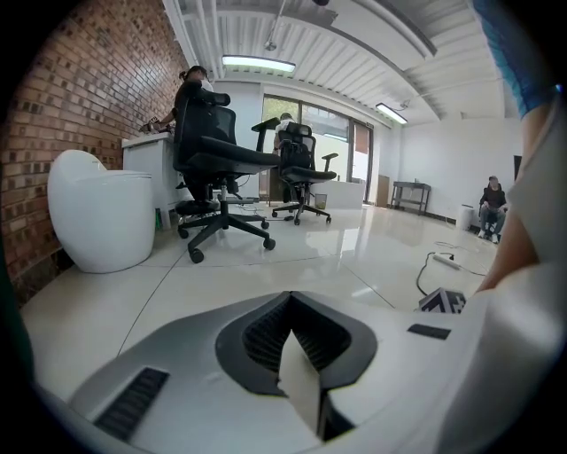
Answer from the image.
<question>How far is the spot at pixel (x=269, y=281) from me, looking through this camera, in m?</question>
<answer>0.48</answer>
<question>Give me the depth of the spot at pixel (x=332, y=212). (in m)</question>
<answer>2.23</answer>
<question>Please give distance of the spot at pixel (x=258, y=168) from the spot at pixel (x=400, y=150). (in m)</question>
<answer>5.07</answer>
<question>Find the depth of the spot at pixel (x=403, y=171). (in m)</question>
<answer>3.37</answer>
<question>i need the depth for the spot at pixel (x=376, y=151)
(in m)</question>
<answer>3.57</answer>
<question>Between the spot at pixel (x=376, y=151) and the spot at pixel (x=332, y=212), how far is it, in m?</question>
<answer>3.26</answer>
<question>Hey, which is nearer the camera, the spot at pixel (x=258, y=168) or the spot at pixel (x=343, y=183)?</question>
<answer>spot at pixel (x=258, y=168)</answer>
